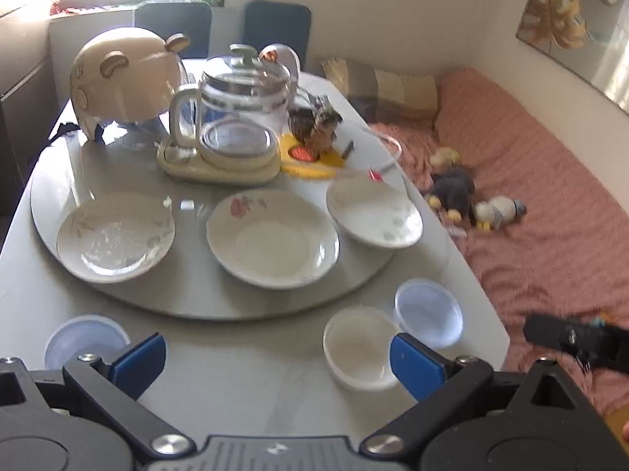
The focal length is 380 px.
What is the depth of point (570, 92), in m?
1.287
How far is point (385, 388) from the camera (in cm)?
47.9
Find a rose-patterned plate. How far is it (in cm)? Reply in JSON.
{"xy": [272, 239], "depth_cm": 61.2}
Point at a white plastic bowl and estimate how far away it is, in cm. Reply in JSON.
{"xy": [358, 336], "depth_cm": 53.6}
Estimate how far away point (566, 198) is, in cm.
126.3
